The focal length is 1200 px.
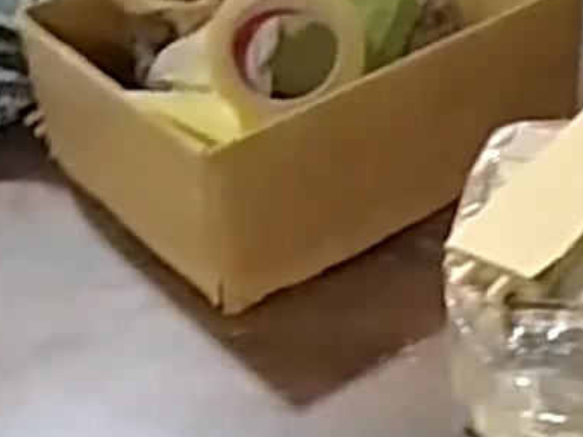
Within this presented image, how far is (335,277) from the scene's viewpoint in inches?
30.09

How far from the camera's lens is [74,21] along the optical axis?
2.675ft

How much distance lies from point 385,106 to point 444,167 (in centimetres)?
6.6

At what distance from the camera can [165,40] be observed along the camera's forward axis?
2.766ft

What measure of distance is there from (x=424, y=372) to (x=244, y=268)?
0.13 meters

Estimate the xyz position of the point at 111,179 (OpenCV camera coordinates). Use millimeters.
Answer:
(-119, -26, 799)

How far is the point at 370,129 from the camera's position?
740mm

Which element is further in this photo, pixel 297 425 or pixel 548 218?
pixel 297 425

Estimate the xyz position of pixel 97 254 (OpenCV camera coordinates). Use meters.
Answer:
(-0.127, 0.024, 0.795)

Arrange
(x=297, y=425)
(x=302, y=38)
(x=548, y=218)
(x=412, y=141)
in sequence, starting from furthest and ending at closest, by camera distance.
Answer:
(x=302, y=38), (x=412, y=141), (x=297, y=425), (x=548, y=218)

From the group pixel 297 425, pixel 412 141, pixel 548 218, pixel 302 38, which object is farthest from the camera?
pixel 302 38

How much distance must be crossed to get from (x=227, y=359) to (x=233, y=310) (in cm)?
3.2

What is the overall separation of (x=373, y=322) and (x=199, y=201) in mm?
133

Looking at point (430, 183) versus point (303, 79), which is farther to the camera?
point (303, 79)

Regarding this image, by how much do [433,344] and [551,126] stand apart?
0.472 feet

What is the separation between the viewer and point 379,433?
0.67 metres

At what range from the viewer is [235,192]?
70.3 cm

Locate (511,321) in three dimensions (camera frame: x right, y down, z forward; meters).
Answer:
(0.107, 0.050, 0.584)

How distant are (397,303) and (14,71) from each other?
0.35 meters

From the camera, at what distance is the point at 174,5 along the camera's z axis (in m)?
0.84

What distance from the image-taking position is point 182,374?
2.358 feet

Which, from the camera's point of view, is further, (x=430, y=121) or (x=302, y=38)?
(x=302, y=38)

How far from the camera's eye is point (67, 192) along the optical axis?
871 millimetres
